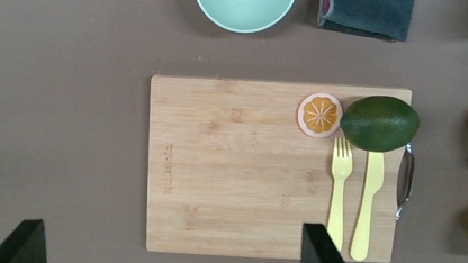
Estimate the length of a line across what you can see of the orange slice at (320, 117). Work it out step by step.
Physical size ≈ 5.6 cm
Endpoints: (320, 92), (320, 136)
Size in pixels = 136 - 92 = 44 px
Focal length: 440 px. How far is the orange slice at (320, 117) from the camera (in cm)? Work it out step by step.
Depth = focal length · physical size / size in pixels = 440 · 5.6 / 44 = 56.0 cm
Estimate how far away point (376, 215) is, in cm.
57.2
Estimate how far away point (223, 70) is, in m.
0.563
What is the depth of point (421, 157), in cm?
57.3
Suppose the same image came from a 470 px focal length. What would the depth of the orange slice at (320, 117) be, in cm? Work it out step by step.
Depth = focal length · physical size / size in pixels = 470 · 5.6 / 44 = 59.8 cm
